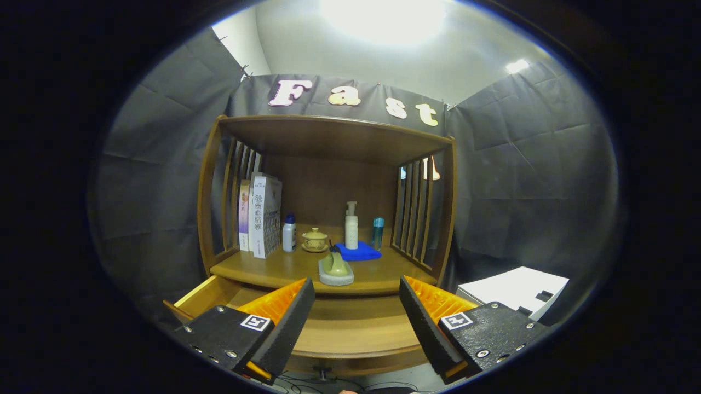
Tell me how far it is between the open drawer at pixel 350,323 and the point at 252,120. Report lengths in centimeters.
Approx. 57.0 centimeters
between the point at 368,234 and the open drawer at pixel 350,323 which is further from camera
The point at 368,234
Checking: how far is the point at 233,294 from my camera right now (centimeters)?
Approx. 34.3 centimeters
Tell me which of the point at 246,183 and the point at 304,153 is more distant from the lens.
The point at 304,153
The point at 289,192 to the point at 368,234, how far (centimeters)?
Approx. 35.0 centimeters
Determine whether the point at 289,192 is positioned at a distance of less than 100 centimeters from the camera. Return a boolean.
True
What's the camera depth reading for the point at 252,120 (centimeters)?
Approx. 29.9 centimeters
